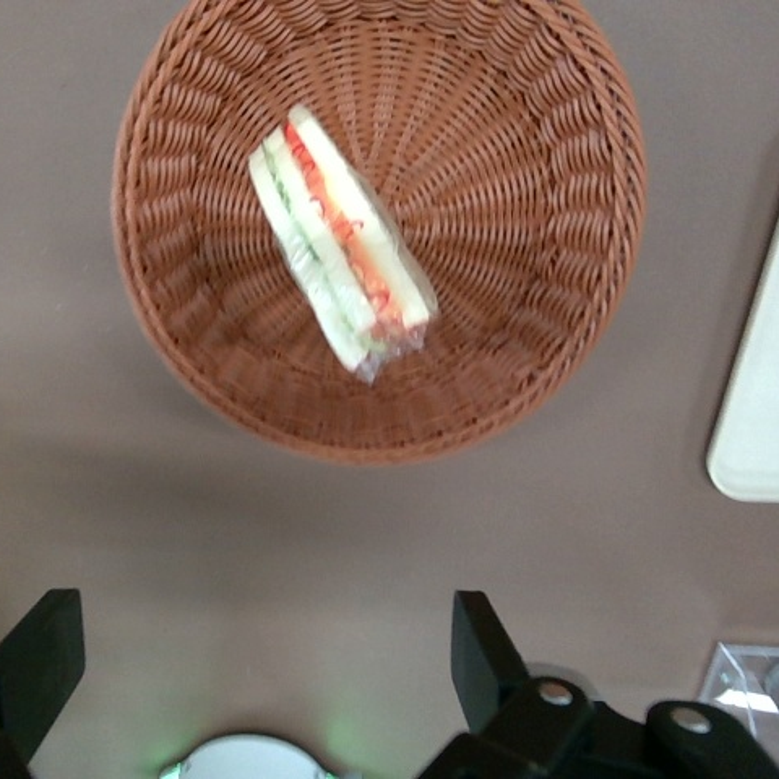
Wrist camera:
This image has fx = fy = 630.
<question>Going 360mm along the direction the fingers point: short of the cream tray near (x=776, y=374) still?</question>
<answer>No.</answer>
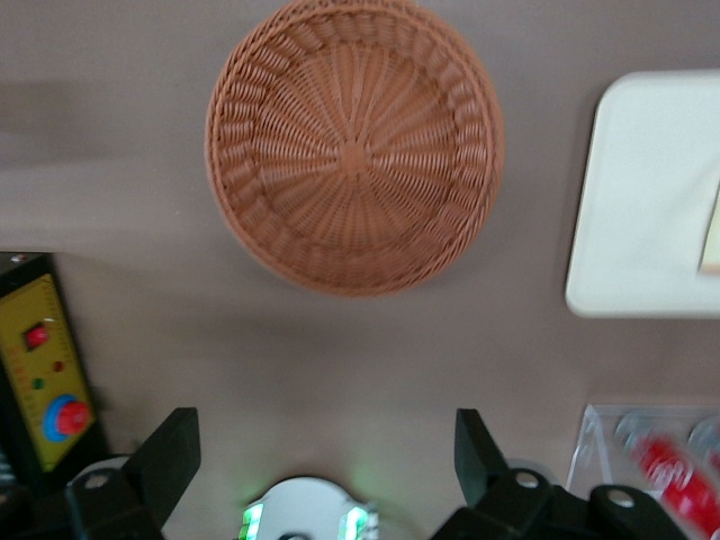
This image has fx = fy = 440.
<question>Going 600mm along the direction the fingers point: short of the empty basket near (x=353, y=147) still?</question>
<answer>No.</answer>
